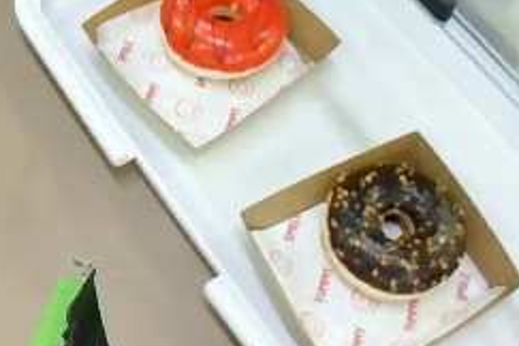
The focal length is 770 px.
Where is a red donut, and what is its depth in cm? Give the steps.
Position in the image: (223, 20)
Edge pixels: (161, 23), (285, 23)
Size in pixels = 285 − 161 = 124 px
Actual size ≈ 9.0 cm
Distance from the camera = focal length × actual size ÷ size in pixels = 770 × 9.0 ÷ 124 = 55.9 cm
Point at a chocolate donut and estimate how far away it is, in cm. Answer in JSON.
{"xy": [374, 201], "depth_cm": 49.0}
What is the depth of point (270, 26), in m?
0.555
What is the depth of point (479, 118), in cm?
58.0
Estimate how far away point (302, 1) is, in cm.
61.4
